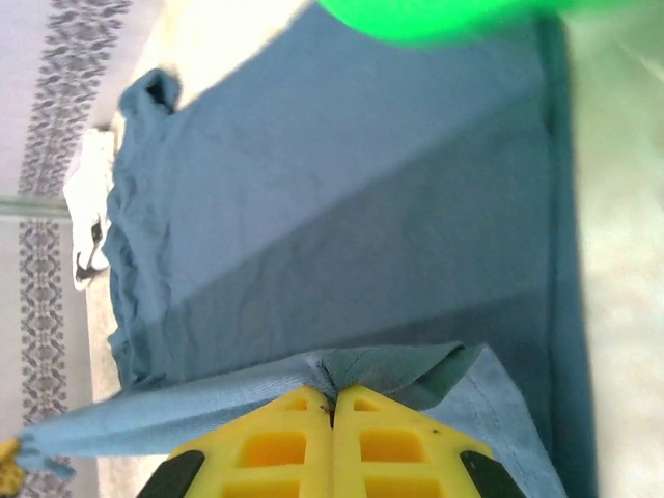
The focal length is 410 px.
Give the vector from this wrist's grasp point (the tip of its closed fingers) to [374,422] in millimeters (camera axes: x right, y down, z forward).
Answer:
(7, -5, -21)

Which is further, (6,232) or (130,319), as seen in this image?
(6,232)

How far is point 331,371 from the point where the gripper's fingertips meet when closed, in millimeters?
8

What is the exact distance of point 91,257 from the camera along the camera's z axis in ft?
2.210

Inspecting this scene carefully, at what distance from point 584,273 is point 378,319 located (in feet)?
0.348

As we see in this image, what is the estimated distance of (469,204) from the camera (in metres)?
0.184

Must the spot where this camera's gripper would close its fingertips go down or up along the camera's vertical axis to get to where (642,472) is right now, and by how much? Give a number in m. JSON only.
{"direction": "down", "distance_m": 0.038}

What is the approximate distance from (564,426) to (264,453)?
0.133 meters

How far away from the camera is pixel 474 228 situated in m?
0.182

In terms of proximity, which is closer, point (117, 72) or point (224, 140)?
point (224, 140)

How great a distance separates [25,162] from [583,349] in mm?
887

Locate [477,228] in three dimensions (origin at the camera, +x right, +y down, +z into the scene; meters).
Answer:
(0.065, -0.011, 0.181)

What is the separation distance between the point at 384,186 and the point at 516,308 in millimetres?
93

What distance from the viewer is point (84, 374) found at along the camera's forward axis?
0.831 metres

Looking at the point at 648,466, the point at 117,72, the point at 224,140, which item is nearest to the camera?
the point at 648,466

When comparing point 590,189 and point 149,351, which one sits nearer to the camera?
point 590,189

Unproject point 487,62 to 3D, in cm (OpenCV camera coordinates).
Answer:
(6.8, -8.4, 17.7)

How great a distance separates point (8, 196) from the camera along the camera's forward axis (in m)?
0.818

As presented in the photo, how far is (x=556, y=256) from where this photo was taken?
156mm

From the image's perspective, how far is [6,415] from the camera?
0.736 meters

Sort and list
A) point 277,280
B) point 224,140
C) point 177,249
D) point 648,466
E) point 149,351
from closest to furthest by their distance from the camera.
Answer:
1. point 648,466
2. point 277,280
3. point 224,140
4. point 177,249
5. point 149,351

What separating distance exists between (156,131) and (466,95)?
0.421 meters

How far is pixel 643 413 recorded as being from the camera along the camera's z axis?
0.136 metres

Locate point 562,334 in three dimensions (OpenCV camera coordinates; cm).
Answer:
(8.8, 3.1, 15.5)

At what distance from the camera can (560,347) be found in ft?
0.509

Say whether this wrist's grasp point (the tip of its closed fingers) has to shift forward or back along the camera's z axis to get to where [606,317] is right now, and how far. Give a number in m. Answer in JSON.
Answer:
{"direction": "forward", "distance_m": 0.051}

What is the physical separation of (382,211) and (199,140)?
0.252 metres
